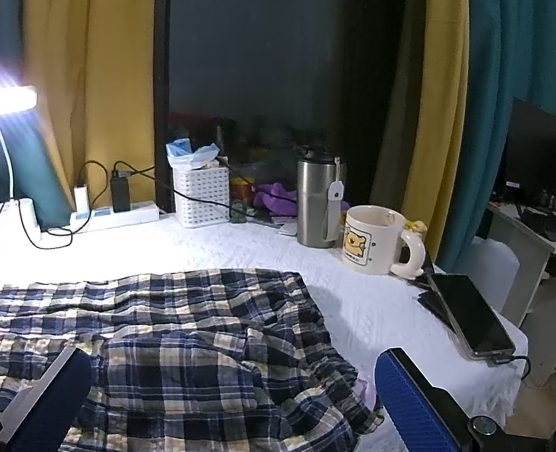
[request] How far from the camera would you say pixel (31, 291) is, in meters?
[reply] around 0.396 meters
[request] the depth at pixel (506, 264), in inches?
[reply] around 35.9 inches
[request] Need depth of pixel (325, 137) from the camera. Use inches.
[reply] around 34.5 inches
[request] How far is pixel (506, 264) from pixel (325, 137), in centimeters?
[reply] around 68.2 centimeters
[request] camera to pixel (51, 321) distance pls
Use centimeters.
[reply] around 34.2 centimeters
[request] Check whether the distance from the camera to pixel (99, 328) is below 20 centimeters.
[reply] no
